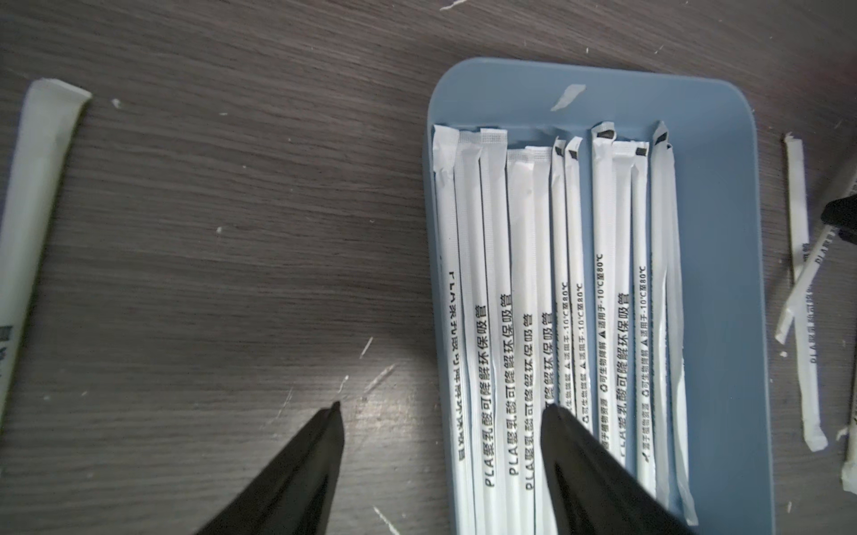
Where does the box located at (723, 277) sit, left or right, with respect to the gripper?
=> Pretty sure it's right.
From the fingertips, how far forward (along the gripper axis) is the box located at (723, 277)?
=> About 3.7 inches.
What's the horizontal offset of the boxed straws located at (534, 277) from the tool tip in this view?
=> For the boxed straws located at (534, 277): 2.1 inches to the right.
vertical distance from gripper axis to the boxed straws located at (534, 277) (gripper frame)?
=> 0.3 inches up in the wrist view.
What forward distance along the tool axis separates the fingertips from the boxed straws located at (534, 277)?
=> Looks like 3.0 inches.
